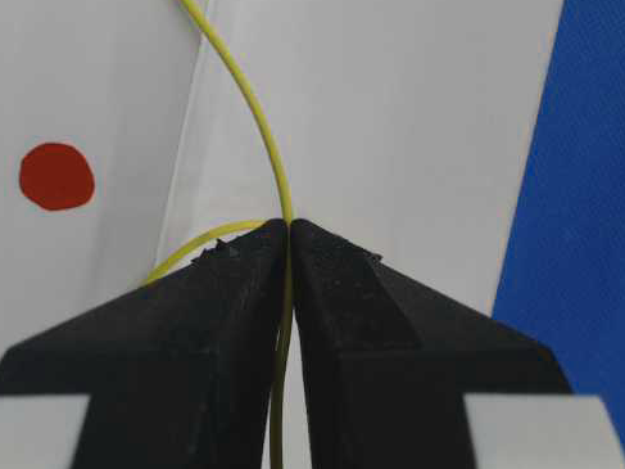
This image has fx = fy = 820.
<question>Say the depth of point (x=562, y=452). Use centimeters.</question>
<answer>6.6</answer>
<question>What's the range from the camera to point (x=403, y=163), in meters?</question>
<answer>0.209</answer>
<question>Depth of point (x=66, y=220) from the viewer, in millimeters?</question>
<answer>181</answer>
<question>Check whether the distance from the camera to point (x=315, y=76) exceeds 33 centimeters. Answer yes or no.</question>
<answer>No.</answer>
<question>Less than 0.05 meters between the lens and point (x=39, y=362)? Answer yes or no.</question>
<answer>No.</answer>
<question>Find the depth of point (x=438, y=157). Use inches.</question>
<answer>8.3</answer>
